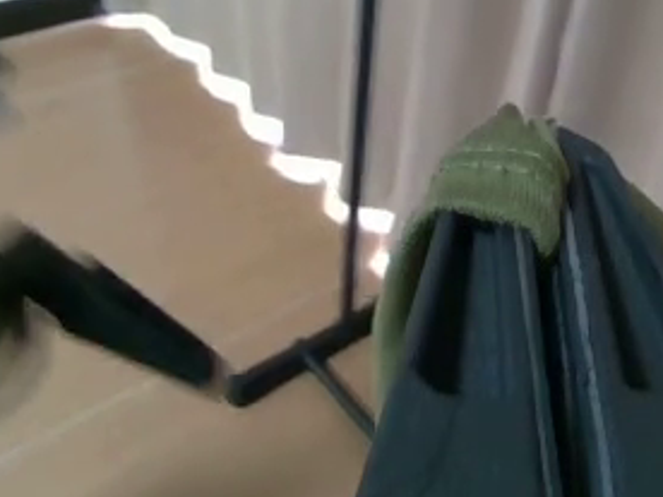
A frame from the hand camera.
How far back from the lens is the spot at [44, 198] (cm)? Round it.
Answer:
Somewhere near 154 cm.
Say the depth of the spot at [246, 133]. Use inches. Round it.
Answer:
Close to 65 in.
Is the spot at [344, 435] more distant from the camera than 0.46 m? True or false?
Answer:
true
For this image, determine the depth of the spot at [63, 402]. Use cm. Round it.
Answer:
Maybe 119 cm.
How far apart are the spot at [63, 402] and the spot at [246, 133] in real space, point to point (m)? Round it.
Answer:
approx 0.68 m
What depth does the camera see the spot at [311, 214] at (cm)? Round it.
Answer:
146 cm from the camera.
